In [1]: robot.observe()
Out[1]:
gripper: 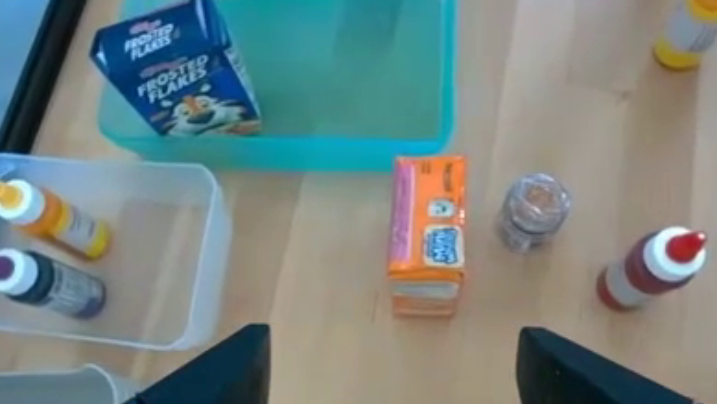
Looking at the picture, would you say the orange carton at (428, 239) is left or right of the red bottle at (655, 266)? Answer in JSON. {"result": "left"}
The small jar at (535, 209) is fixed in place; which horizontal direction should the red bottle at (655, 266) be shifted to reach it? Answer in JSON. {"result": "left"}
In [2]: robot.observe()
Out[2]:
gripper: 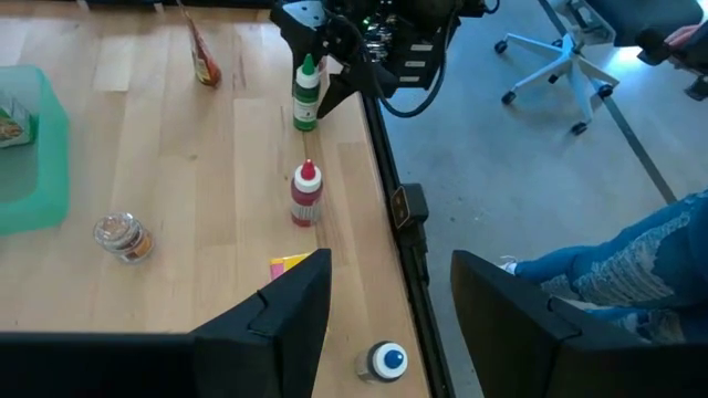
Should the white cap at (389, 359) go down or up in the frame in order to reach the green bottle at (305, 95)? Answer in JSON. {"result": "up"}
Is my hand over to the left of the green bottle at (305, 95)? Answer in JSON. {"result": false}
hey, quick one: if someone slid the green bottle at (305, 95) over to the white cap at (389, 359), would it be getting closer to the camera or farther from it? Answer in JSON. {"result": "closer"}
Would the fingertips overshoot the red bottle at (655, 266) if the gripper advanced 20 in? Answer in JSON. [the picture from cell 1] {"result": true}
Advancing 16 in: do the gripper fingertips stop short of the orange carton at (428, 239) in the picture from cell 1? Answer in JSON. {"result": false}
